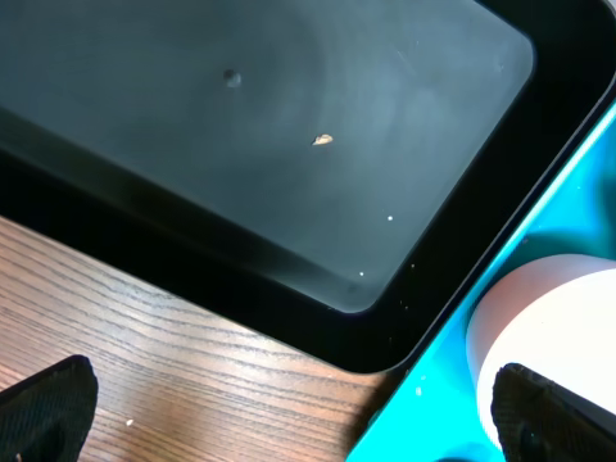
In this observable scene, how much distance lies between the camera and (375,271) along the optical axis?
22.8 cm

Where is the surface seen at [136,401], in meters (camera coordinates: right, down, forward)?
(-0.105, 0.105, 0.251)

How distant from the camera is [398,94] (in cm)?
19.7

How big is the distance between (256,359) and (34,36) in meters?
0.198

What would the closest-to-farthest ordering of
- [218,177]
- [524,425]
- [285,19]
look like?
[524,425], [285,19], [218,177]

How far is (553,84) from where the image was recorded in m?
0.188

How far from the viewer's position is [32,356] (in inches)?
9.27

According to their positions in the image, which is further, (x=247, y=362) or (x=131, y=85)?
(x=247, y=362)

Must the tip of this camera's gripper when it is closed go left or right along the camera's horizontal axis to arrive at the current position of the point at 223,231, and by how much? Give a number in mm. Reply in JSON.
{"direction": "left", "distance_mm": 40}

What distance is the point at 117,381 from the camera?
0.245m

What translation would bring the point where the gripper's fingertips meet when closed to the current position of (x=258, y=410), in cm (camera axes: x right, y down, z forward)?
(-2.7, 7.8, 16.5)

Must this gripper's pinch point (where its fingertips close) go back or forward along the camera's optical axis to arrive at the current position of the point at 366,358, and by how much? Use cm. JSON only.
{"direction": "forward", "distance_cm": 11.6}

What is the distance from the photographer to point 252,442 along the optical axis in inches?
10.55

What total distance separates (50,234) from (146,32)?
9.7 centimetres

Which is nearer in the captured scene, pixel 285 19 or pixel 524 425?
pixel 524 425

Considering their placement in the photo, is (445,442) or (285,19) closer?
(285,19)

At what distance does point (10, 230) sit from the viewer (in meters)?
0.211

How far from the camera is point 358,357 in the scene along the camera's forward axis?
21.2 cm

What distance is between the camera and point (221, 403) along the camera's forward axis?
256 mm

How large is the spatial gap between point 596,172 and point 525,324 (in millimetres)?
91

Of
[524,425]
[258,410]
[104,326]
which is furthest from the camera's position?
[258,410]

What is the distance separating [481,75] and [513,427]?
162 mm

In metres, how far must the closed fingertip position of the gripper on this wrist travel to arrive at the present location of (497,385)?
0.047

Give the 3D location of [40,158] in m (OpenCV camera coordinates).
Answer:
(-0.130, -0.035, 0.197)

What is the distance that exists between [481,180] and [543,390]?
0.470 feet

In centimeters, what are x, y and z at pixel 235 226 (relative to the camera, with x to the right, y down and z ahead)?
(-3.8, -0.2, 21.5)

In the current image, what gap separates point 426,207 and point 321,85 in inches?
3.21
